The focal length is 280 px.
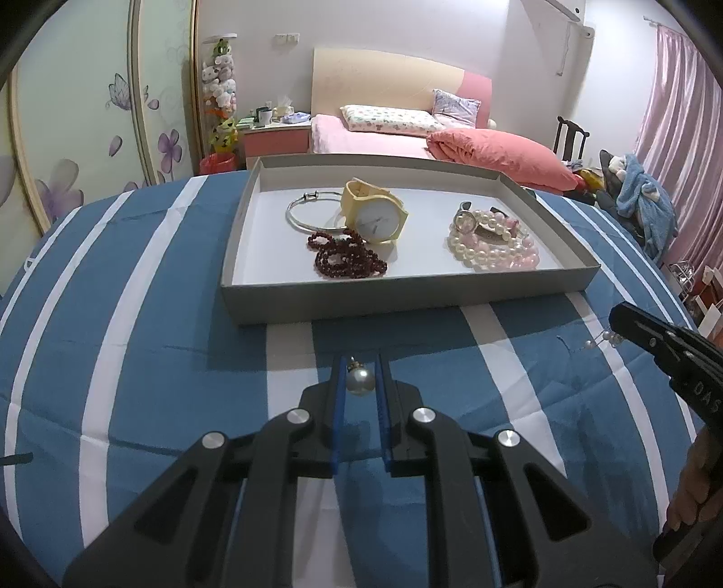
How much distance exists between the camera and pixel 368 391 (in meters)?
0.11

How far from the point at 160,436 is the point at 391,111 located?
199.9 cm

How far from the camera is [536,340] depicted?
0.557 ft

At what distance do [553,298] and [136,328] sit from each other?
1.080 ft

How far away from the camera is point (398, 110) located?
166.2 centimetres

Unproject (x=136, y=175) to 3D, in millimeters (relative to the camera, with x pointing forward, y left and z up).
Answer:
(899, 1054, 562)

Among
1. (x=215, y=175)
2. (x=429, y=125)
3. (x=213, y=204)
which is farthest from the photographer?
(x=429, y=125)

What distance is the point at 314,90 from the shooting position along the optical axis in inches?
59.94

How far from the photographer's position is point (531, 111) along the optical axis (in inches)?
71.41

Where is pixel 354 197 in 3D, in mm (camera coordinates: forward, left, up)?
(197, 4, 72)

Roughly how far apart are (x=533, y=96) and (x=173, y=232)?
2924 mm

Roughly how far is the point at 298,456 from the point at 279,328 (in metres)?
0.10

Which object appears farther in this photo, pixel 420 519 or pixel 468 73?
pixel 468 73

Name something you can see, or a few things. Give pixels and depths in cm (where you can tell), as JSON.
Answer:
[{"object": "dark red bead bracelet", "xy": [348, 260]}, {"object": "silver bangle", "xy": [301, 217]}, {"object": "pearl earring", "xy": [360, 381], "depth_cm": 10.9}, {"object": "grey tray", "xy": [407, 300], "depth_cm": 16.5}, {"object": "yellow watch", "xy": [375, 217], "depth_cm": 20.4}]

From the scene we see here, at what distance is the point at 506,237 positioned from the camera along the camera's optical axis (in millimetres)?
234

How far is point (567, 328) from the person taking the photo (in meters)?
0.18

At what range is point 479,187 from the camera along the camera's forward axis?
0.33 metres

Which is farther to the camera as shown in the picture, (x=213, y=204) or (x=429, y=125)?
(x=429, y=125)
